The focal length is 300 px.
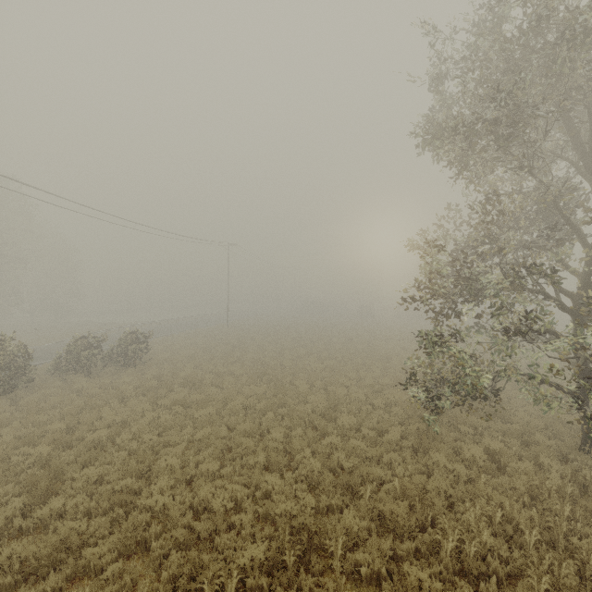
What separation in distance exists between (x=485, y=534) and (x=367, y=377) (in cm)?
1160

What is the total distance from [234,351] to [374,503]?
1993cm

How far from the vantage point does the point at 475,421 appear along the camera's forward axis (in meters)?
11.6

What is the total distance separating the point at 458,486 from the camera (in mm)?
7727

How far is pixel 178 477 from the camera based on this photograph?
26.9 feet

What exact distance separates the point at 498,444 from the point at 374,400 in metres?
4.95

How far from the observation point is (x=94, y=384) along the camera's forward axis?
16.1 meters

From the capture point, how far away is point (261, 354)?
23672 millimetres

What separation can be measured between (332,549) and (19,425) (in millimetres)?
12630

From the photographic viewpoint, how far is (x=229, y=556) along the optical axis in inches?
229

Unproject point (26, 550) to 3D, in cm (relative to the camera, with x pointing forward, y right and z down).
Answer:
(578, -527, 498)

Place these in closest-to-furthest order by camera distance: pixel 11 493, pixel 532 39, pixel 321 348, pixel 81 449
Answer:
pixel 11 493, pixel 532 39, pixel 81 449, pixel 321 348

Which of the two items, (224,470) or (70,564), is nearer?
(70,564)

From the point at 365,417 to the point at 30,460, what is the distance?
36.9 feet

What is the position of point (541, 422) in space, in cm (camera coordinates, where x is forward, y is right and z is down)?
(1105, 917, 472)

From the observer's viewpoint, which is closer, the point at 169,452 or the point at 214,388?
the point at 169,452

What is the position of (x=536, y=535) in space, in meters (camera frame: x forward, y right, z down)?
(6.05, 4.93, 4.89)

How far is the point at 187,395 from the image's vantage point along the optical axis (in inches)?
585

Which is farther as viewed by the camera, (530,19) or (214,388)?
(214,388)

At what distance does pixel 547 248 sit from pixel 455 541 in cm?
943

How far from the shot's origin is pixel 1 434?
10.9 metres

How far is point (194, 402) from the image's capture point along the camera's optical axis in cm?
1409

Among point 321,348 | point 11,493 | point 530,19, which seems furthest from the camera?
point 321,348
